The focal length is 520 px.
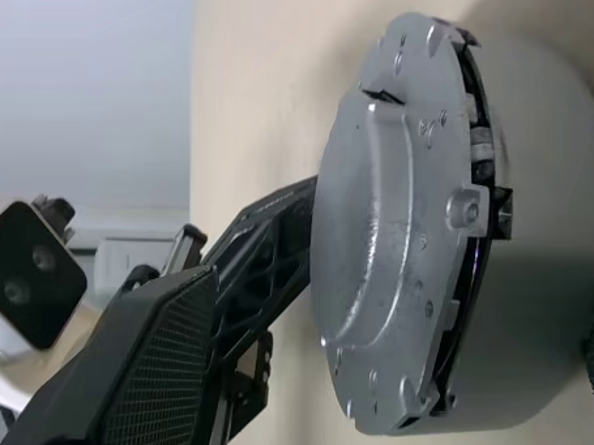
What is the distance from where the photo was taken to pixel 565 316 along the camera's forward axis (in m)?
0.080

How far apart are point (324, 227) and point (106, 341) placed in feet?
0.216

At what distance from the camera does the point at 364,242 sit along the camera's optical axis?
9.9cm

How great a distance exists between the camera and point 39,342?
0.157 m

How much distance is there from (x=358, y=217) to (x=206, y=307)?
34 mm

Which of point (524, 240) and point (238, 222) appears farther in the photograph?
point (238, 222)

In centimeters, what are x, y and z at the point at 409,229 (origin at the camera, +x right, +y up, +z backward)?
(1.9, -0.1, -8.8)

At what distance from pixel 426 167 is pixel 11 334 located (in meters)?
0.129

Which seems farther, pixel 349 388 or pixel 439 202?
pixel 349 388

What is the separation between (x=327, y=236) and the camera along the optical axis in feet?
0.408

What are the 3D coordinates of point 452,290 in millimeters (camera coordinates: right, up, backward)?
(23, -10, -76)

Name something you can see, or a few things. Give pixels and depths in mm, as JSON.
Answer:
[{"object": "grey round motor housing", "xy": [547, 204], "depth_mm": 75}]

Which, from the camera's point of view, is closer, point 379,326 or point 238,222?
point 379,326

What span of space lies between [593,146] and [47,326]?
155 millimetres

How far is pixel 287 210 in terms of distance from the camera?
139 mm

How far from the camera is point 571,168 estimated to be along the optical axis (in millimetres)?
76

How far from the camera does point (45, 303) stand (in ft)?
0.537

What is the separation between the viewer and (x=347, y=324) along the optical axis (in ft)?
0.362
